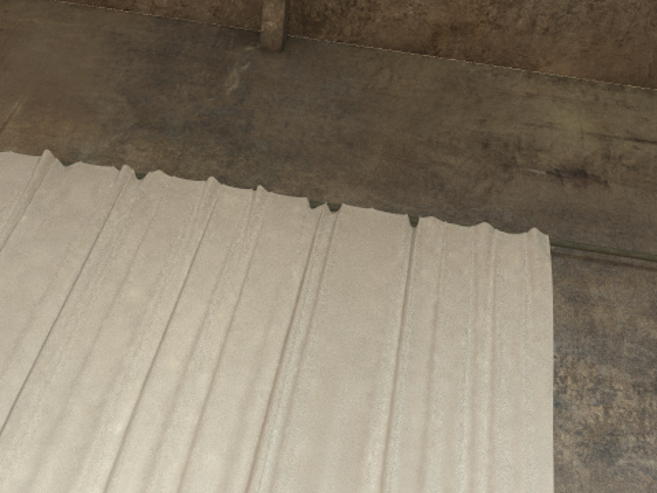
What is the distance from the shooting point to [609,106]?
10654mm

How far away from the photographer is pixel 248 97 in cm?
1013

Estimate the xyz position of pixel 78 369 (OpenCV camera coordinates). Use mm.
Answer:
(-1458, 714, 6942)

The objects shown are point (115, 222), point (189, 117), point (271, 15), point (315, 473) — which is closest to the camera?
point (315, 473)

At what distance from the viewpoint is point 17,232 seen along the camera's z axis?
7.94 meters

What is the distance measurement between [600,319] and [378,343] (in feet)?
5.49

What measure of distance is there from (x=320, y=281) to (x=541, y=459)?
6.36ft

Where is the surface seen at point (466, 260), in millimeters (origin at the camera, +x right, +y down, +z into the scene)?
(934, 104, 8252)

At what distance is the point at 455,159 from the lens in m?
9.65

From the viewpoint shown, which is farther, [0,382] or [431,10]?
[431,10]

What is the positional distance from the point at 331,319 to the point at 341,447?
1.15 meters

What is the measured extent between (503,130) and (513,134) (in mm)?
101

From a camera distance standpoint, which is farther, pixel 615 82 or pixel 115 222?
pixel 615 82

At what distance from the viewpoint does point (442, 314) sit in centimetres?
771

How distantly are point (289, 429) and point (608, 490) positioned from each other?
185cm

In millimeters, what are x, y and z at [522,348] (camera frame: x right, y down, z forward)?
(1203, 638, 7502)

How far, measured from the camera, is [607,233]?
354 inches

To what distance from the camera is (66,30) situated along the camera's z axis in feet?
35.4

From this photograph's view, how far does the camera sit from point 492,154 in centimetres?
978

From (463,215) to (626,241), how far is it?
47.2 inches

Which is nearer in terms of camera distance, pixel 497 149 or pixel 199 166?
pixel 199 166

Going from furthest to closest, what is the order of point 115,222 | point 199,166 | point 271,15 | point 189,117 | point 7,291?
point 271,15, point 189,117, point 199,166, point 115,222, point 7,291

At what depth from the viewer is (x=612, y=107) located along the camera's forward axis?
1064 centimetres
